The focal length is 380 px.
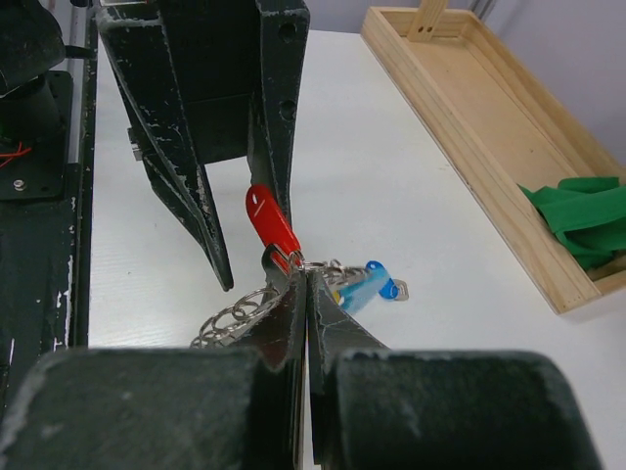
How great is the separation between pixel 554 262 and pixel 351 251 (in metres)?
0.234

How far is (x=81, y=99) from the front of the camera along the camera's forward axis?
462mm

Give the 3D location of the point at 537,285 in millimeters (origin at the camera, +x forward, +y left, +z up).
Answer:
(459, -272, -59)

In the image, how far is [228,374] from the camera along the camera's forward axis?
33 mm

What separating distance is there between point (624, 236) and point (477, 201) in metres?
0.171

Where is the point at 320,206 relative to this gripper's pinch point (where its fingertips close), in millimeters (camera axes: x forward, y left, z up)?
(305, -11, 53)

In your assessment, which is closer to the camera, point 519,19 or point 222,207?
point 222,207

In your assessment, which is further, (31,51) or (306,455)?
(31,51)

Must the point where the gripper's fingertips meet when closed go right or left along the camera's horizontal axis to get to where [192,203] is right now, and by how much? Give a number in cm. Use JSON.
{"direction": "left", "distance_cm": 5.1}

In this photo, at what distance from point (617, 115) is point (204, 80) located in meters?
0.665

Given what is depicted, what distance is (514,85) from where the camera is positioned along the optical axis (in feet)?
2.222

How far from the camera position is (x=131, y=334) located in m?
0.329

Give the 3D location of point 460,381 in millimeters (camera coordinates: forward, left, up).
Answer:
(33, -13, -12)

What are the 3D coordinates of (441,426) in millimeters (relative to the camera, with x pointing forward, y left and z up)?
(30, -10, -15)

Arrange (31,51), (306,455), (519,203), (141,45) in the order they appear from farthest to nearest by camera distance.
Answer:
1. (519,203)
2. (31,51)
3. (141,45)
4. (306,455)

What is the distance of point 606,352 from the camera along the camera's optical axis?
1.413 feet

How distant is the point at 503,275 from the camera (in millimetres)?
460

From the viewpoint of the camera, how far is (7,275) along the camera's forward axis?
330 millimetres

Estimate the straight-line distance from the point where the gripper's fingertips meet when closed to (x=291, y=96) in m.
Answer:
0.081

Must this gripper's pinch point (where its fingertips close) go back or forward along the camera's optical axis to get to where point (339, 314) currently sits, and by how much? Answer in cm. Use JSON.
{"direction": "back", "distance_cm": 5.0}

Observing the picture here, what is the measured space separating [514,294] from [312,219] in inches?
10.02

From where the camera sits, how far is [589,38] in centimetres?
60.0

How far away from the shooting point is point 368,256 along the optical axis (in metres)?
0.430

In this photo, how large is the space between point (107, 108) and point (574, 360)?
617 millimetres

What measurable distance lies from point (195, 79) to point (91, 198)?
29.2 cm

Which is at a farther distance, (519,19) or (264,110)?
(519,19)

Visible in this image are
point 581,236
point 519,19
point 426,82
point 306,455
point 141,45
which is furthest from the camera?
point 519,19
